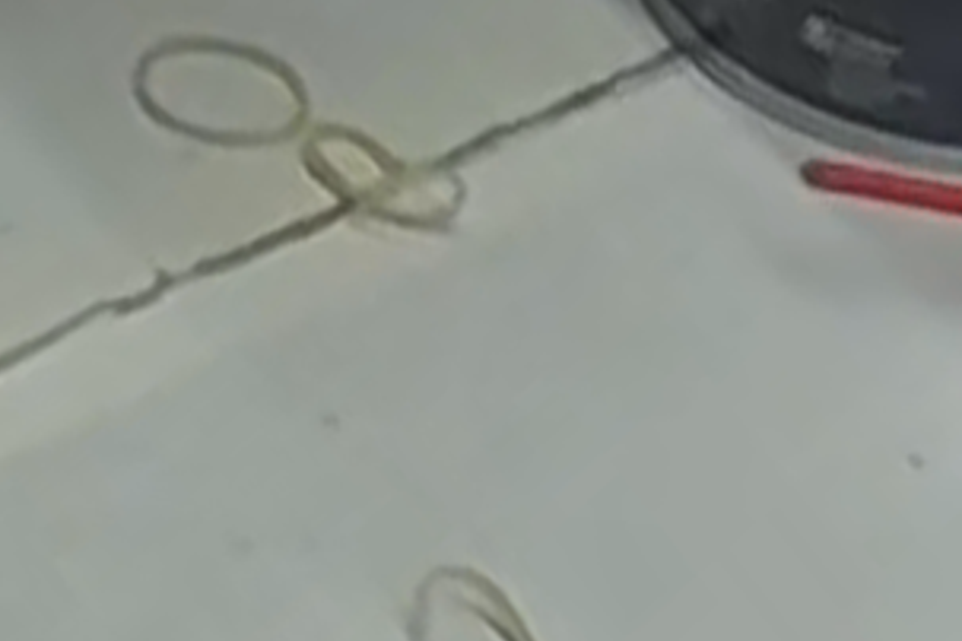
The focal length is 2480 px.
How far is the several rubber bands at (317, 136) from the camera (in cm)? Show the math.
Endpoints: (139, 54), (462, 205)
True size ≈ 6.3 cm
Size in the image = √((462 − 139)² + (205 − 54)²) = 357 px
Distance from the camera = focal length × true size ÷ size in the image = 2480 × 6.3 ÷ 357 = 43.8 cm
